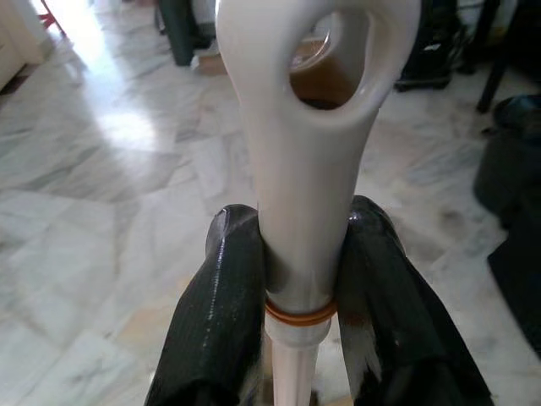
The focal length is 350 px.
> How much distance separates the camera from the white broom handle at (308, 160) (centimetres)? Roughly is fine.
6
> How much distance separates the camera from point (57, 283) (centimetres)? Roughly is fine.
99
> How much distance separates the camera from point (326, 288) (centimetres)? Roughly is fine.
9
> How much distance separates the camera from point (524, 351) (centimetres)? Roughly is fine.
81
